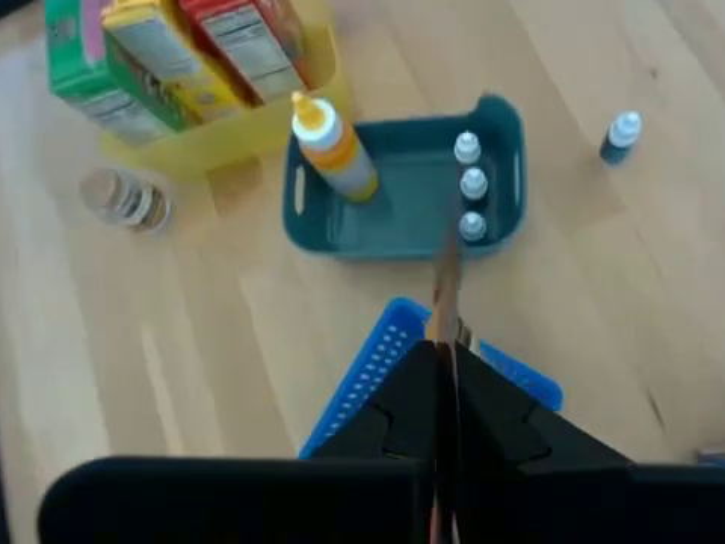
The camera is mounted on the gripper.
Q: which is deeper the spot at pixel [61, 454] or the blue basket located at [372, 361]
[A] the blue basket located at [372, 361]
[B] the spot at pixel [61, 454]
A: B
Q: Along the viewing direction, how far away is the spot at pixel [77, 141]?
[A] 119 millimeters
[B] 235 millimeters
[C] 460 millimeters
[D] 61 millimeters
A: C
Q: hey which is further back, the spot at pixel [0, 244] or the spot at pixel [573, 166]
[A] the spot at pixel [0, 244]
[B] the spot at pixel [573, 166]
A: A
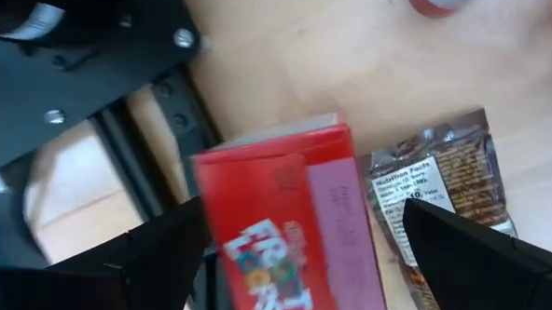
Q: which is deeper the spot at pixel [266, 115] or the red box located at [289, 219]
[A] the spot at pixel [266, 115]
[B] the red box located at [289, 219]
A: A
Q: Along the viewing direction, how far away is the spot at pixel [391, 109]?
[A] 721 millimeters
[B] 184 millimeters
[C] 365 millimeters
A: B
Q: hey which is further back, the spot at pixel [226, 34] or the spot at pixel [60, 31]
[A] the spot at pixel [60, 31]
[B] the spot at pixel [226, 34]
A: B
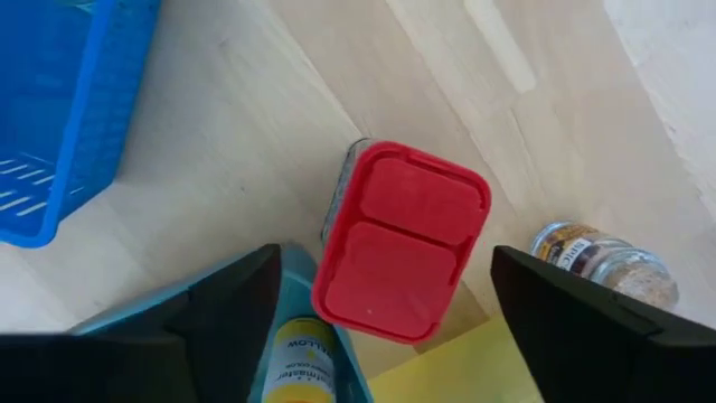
Q: which is deeper the spot at pixel [40, 375] or the red lid located at [336, 241]
[A] the red lid located at [336, 241]
[B] the spot at pixel [40, 375]
A: A
Q: Along the viewing direction, how far away is the red-lidded spice tin located at [401, 237]?
[A] 230 millimeters
[B] 121 millimeters
A: B
Q: hey which is further back, the spot at pixel [266, 291] or the spot at pixel [467, 187]
[A] the spot at pixel [266, 291]
[B] the spot at pixel [467, 187]
A: B
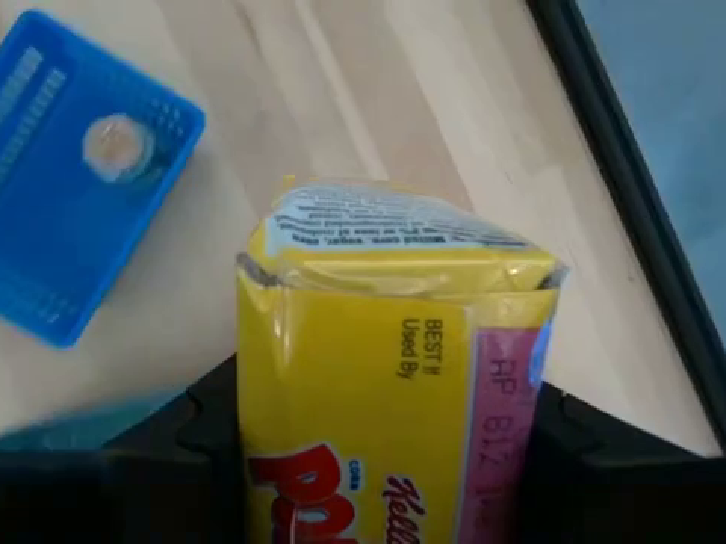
Q: which is deeper the spot at pixel [61, 352] or the yellow cereal box located at [387, 377]
[A] the yellow cereal box located at [387, 377]
[B] the spot at pixel [61, 352]
A: B
Q: Along the viewing direction, how far away is the spot at pixel [276, 463]?
[A] 95 millimeters
[B] 65 millimeters
A: B
Q: hey which is further back, the spot at pixel [622, 414] or the spot at pixel [73, 47]
[A] the spot at pixel [73, 47]
[B] the spot at pixel [622, 414]
A: B
